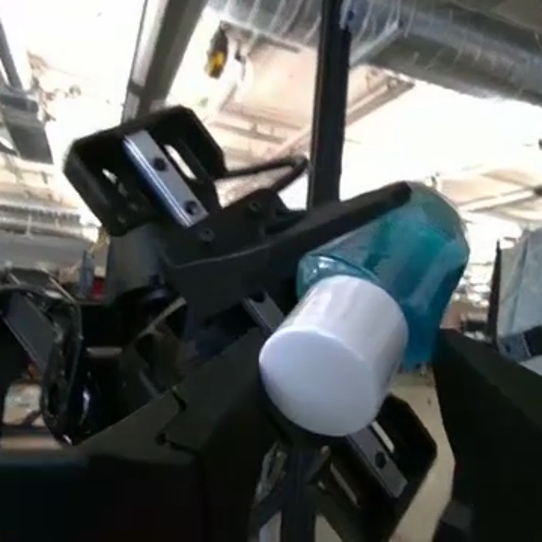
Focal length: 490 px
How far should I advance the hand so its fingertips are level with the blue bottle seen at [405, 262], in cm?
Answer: 0.8 centimeters
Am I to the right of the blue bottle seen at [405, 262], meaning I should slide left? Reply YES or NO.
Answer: NO
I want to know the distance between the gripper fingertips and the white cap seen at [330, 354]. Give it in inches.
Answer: 1.0 inches
